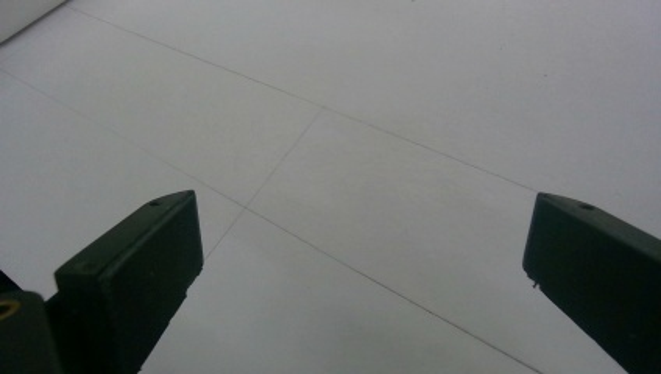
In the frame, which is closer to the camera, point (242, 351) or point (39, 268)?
point (242, 351)

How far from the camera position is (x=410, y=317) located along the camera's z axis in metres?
0.17

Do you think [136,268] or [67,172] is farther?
[67,172]

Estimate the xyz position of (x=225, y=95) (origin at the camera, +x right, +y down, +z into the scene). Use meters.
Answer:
(-0.082, -0.071, 0.264)

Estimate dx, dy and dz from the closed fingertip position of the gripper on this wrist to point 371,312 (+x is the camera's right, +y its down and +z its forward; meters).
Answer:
(0.013, 0.059, 0.064)

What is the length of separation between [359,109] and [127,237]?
0.649 ft

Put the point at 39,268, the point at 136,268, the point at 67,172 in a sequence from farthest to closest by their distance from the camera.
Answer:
the point at 67,172 → the point at 39,268 → the point at 136,268

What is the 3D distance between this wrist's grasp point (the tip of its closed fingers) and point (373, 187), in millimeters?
101

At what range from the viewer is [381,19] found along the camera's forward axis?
290mm

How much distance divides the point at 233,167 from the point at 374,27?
169mm

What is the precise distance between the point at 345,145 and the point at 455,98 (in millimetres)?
87

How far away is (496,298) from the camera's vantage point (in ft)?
0.57

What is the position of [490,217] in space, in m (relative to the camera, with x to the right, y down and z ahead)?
(0.092, 0.018, 0.194)

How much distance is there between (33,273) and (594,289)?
0.28 meters

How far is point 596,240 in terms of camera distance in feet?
0.24

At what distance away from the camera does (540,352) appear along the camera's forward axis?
0.523 feet

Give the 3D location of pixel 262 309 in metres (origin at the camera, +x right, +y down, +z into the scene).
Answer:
(-0.036, 0.067, 0.183)

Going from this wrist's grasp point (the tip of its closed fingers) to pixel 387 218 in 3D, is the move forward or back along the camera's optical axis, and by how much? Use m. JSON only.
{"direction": "forward", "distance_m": 0.088}

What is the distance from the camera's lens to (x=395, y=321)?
0.17 m

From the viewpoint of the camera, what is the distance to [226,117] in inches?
9.98

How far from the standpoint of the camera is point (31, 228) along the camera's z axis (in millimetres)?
224

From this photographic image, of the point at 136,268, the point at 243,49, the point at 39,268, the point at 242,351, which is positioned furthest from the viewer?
the point at 243,49

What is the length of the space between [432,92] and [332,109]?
73 mm

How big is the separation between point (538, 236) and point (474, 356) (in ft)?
0.34

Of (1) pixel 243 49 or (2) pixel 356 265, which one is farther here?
(1) pixel 243 49

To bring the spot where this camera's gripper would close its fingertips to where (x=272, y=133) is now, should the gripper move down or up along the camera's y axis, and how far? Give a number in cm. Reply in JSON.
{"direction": "up", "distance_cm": 4.4}

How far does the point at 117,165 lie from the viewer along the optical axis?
242 millimetres
